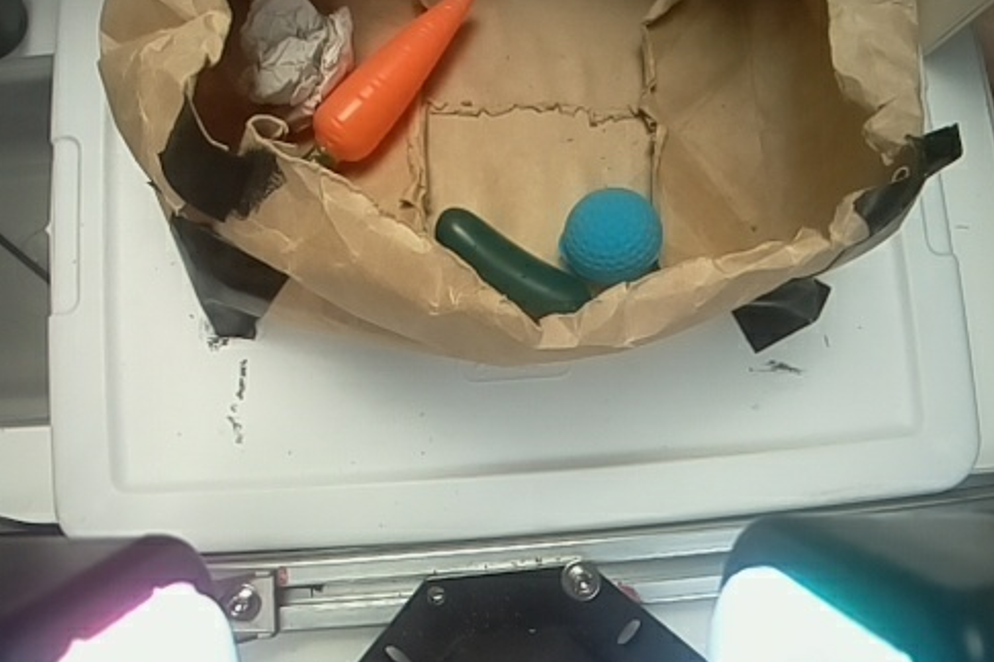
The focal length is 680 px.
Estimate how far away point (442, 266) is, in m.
0.169
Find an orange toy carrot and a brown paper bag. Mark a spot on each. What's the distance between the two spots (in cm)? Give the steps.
Orange toy carrot: at (365, 107), depth ~ 28.2 cm
Brown paper bag: at (747, 92), depth ~ 29.2 cm
Offset in the image plane ~ 16.8 cm
Depth offset = 29.2 - 28.2 = 1.0 cm
Total distance = sqrt(offset in the image plane**2 + depth offset**2) = sqrt(16.8**2 + 1.0**2) = 16.8 cm
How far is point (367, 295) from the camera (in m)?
0.182
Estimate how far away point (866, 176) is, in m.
0.199
